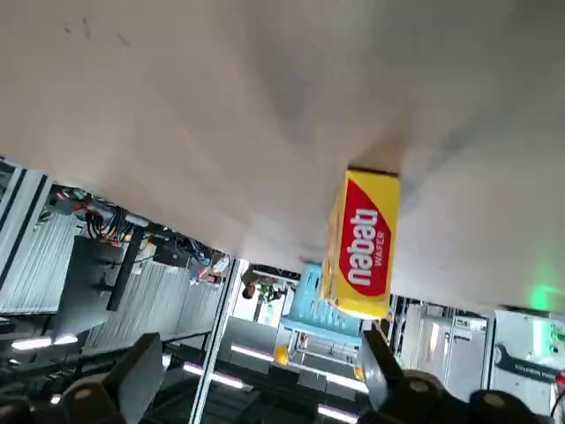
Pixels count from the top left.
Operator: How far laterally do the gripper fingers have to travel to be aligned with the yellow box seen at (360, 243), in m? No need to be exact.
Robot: Right by 0.06 m.
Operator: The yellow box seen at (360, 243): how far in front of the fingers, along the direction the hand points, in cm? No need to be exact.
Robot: 6 cm.
